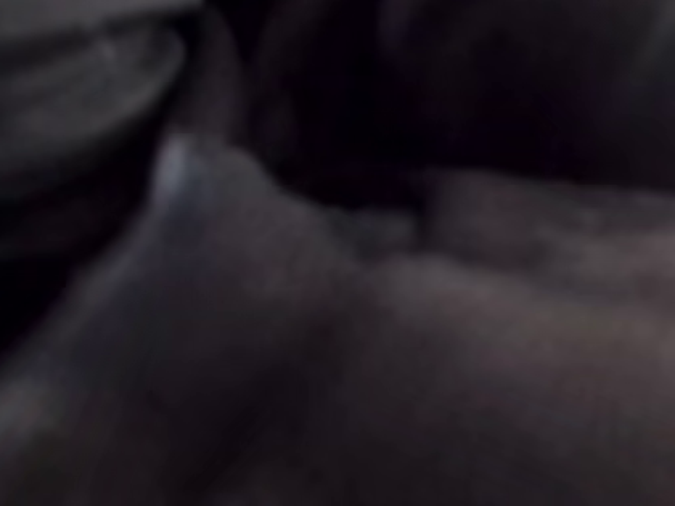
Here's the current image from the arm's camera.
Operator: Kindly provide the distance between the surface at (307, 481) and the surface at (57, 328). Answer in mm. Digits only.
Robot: 28
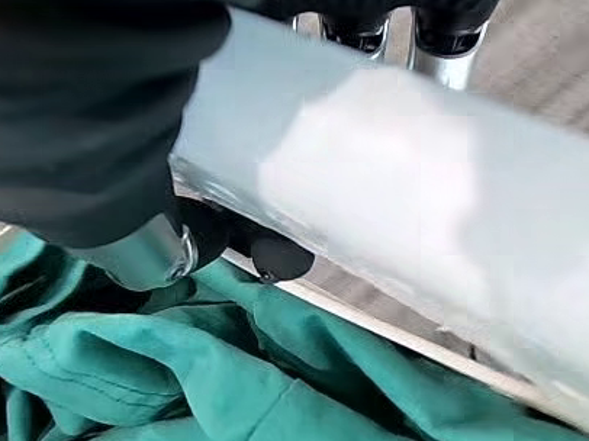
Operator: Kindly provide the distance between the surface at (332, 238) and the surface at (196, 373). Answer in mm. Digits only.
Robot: 74
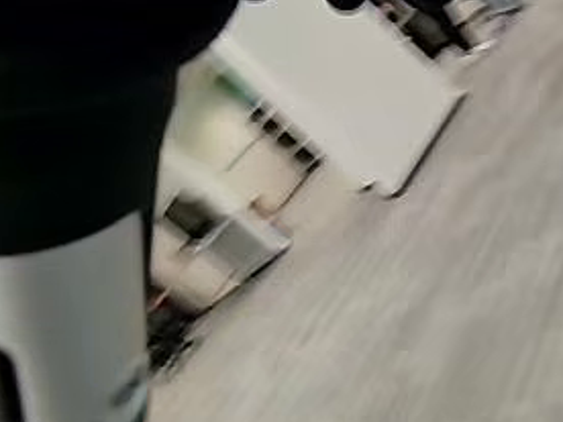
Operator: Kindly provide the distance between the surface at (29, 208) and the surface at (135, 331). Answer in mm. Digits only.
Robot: 45
